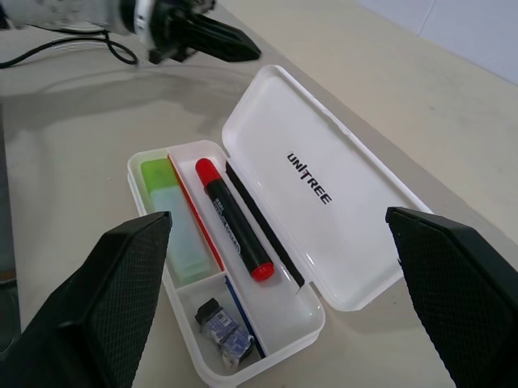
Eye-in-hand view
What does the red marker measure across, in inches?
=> 0.7 inches
